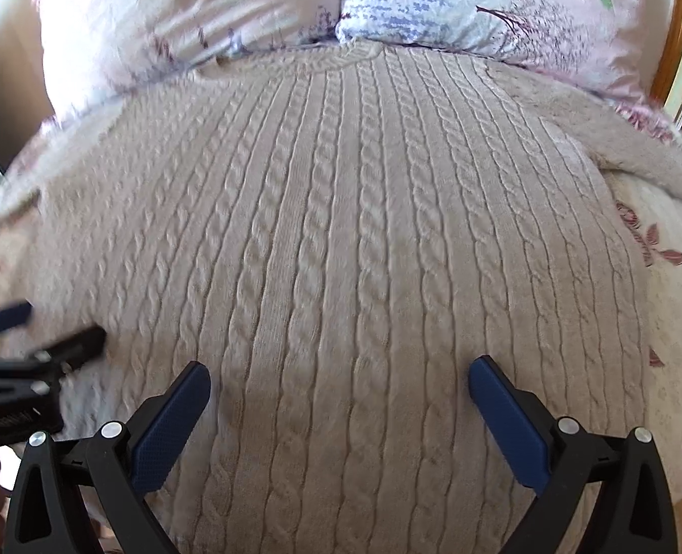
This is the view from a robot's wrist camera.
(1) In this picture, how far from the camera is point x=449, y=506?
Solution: About 7.8 centimetres.
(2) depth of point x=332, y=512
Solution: About 8.2 centimetres.
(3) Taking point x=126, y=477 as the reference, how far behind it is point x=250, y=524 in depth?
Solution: About 3.6 centimetres.
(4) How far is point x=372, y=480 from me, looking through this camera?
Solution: About 8.7 centimetres.
